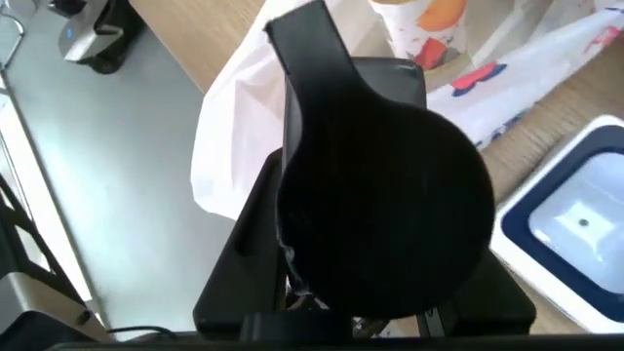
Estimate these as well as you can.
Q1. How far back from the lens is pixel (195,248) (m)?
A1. 1.359 m

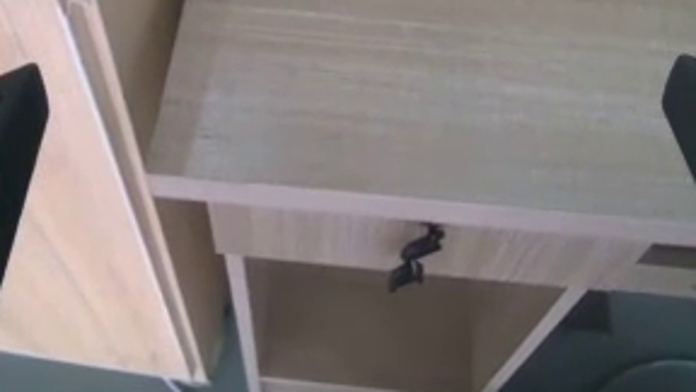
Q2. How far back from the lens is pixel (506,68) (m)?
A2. 0.496 m

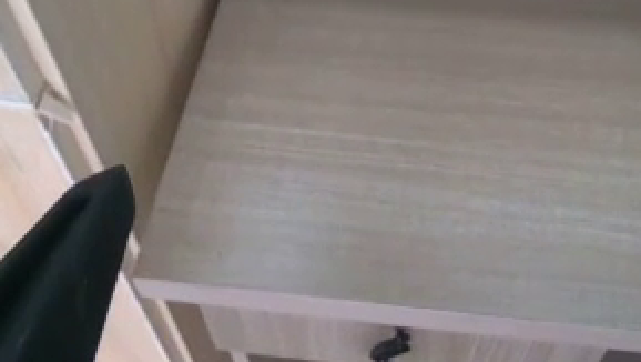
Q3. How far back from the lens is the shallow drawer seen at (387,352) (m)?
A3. 0.473 m

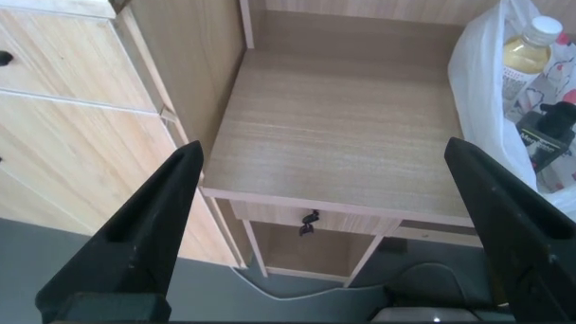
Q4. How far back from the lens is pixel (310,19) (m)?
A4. 0.672 m

